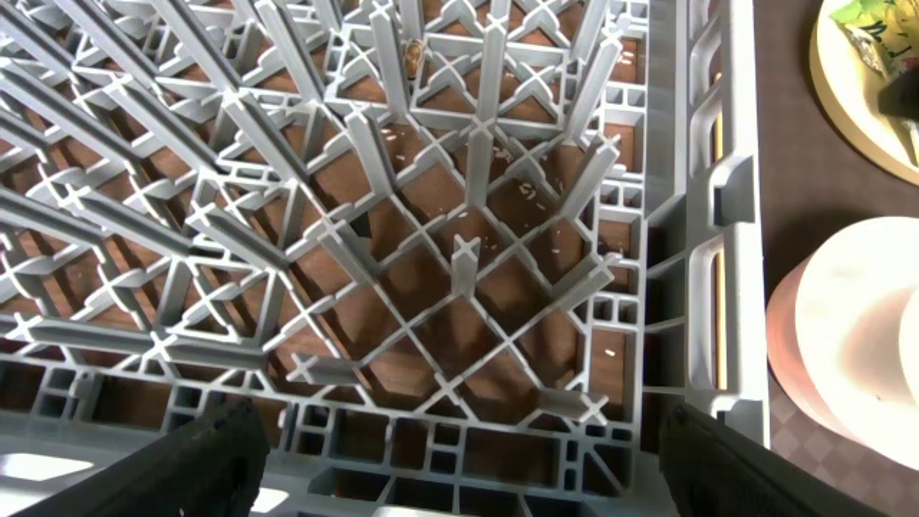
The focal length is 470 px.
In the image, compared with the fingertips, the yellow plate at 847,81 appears higher.
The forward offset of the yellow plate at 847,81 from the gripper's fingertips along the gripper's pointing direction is 9.7 in.
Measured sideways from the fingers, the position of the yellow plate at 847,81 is 9.7 in right.
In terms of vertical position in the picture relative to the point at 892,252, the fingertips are further down.
